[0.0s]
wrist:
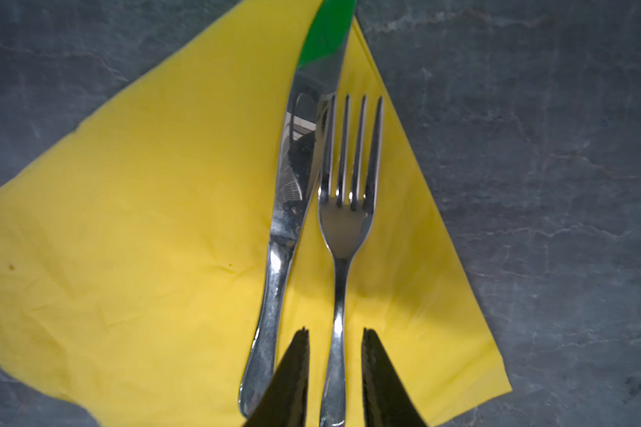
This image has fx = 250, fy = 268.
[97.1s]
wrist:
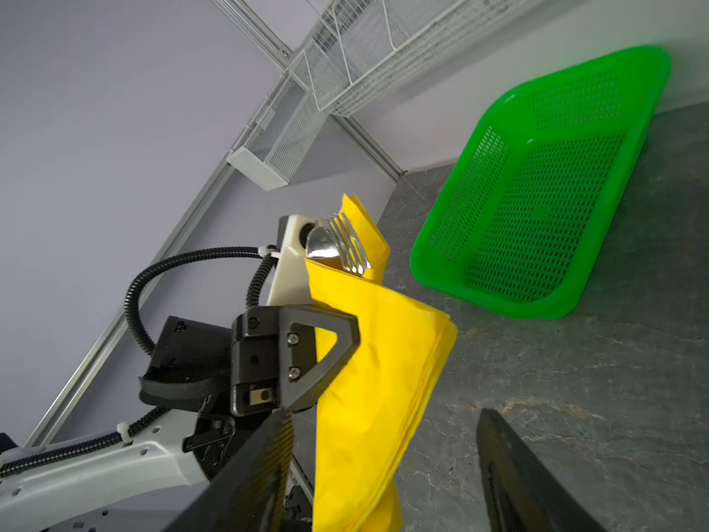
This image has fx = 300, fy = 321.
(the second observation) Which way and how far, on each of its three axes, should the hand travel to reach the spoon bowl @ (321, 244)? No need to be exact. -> left 4 centimetres, then up 0 centimetres, then forward 13 centimetres
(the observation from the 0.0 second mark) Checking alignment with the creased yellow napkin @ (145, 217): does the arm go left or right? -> left
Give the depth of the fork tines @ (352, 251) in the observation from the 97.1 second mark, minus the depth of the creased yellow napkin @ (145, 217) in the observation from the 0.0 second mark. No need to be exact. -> 8 centimetres
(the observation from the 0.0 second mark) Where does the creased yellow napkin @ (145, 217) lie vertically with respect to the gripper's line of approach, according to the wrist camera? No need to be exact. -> up 3 centimetres
